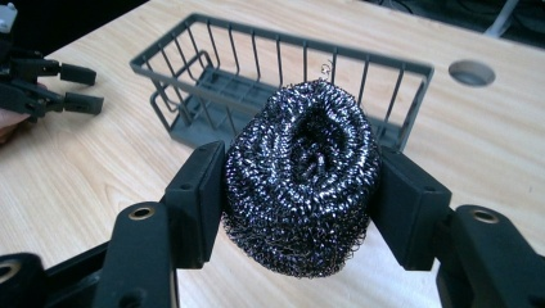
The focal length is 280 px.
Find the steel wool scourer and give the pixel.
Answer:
(298, 193)

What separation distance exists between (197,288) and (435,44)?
1.335ft

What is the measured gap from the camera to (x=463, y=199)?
242mm

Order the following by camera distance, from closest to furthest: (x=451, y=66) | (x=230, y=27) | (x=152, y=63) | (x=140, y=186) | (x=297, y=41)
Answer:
(x=297, y=41), (x=230, y=27), (x=140, y=186), (x=451, y=66), (x=152, y=63)

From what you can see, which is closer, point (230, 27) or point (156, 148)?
point (230, 27)

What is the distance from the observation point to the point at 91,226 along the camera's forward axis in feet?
0.879

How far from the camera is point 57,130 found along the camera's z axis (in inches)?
13.98

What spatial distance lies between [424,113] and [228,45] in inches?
11.35

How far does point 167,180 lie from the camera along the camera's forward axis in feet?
0.950

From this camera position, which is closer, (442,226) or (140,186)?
(442,226)

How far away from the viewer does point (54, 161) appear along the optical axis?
32.4cm

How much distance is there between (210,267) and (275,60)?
278 millimetres

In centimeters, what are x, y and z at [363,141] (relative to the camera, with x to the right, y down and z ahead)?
(2.6, -0.3, 8.1)

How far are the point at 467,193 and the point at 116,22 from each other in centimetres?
59.2

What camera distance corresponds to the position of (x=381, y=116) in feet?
1.017

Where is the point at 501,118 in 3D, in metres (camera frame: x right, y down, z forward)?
(0.240, -0.037, 0.289)

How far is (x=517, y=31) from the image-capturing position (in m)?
1.369

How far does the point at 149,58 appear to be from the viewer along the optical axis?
25.3 cm
